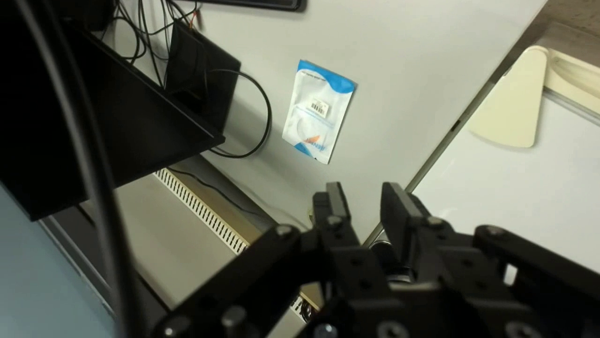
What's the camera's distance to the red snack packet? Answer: Not in this picture
I need the actual distance from the point at (472, 122) to the point at (212, 222), not the on-screen one. Answer: 0.67 m
Where along the depth axis is the point at (236, 251), counting from the camera? Answer: 0.86 m
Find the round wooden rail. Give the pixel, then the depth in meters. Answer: Not in this picture
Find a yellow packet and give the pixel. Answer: Not found
